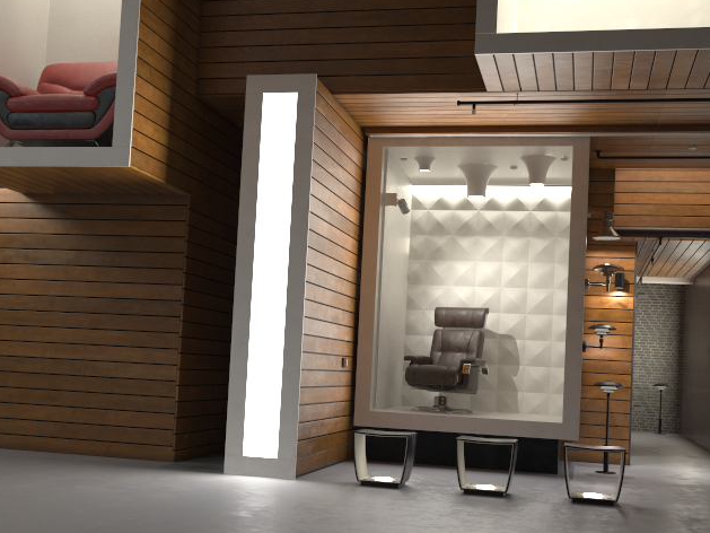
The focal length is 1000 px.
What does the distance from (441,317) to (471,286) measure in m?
0.58

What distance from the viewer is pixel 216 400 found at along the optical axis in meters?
9.07

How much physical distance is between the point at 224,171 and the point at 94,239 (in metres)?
1.36

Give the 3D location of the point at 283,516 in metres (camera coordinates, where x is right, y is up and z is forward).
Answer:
(-0.40, -1.41, 5.57)

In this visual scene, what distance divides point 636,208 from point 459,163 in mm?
2981

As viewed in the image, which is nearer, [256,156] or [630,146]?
[256,156]

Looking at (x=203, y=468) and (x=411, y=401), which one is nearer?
(x=203, y=468)

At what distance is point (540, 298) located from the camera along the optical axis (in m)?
10.5

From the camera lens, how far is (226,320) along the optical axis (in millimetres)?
9284

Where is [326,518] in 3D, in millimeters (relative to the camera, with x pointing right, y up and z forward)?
(-159, -1421, 5578)

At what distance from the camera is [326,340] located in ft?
27.0

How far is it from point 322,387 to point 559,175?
3.73 metres

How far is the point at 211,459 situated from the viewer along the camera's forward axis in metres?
8.55

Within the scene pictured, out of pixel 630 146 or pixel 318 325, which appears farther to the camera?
pixel 630 146

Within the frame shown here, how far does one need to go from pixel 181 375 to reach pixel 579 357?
3.45m

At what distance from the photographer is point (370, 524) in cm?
546

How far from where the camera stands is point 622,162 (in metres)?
10.2

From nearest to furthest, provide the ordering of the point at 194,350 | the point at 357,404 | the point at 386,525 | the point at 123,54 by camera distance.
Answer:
the point at 386,525
the point at 123,54
the point at 194,350
the point at 357,404

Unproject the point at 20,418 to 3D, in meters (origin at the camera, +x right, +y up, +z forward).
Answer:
(-2.87, -1.31, 8.50)

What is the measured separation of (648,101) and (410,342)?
160 inches

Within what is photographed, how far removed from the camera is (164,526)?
16.5ft

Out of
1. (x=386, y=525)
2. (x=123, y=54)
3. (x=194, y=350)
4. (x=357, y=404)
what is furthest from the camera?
(x=357, y=404)

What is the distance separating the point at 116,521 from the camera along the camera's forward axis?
5.12 metres
